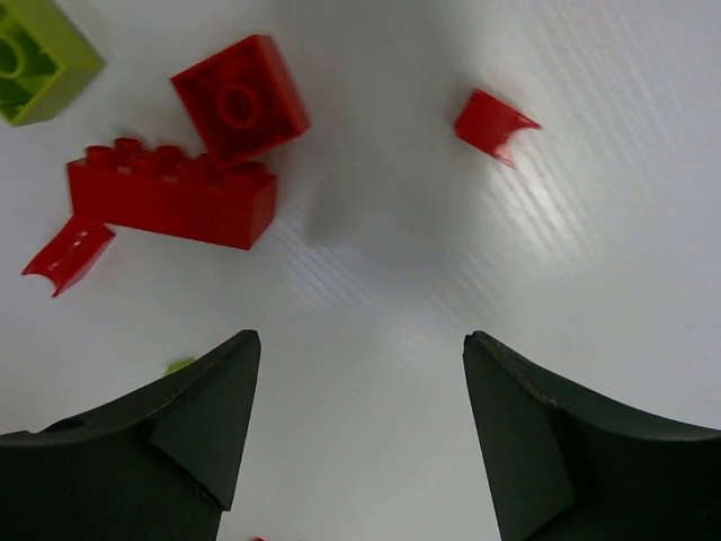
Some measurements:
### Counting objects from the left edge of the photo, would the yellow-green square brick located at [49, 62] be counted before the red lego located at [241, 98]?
yes

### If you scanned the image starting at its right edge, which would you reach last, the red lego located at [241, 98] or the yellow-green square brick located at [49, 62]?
the yellow-green square brick

